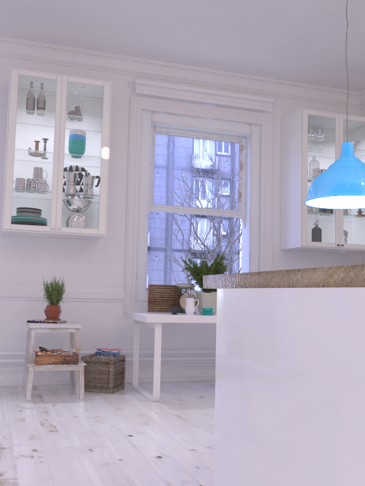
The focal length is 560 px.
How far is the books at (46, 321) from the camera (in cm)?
434.4
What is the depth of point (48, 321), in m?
4.338
